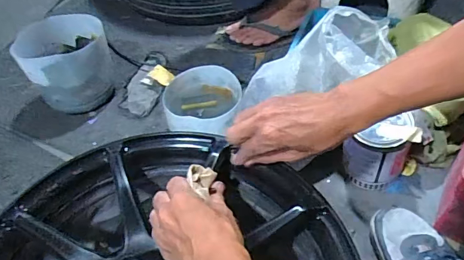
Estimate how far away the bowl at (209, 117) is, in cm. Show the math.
Endpoints: (161, 97), (241, 97)
Real size ~ 15.6 cm
Size in the image = 241 - 161 = 80 px
Focal length ~ 400 px
Distance from the camera = focal length * real size / size in the image = 400 * 15.6 / 80 = 78.0 cm
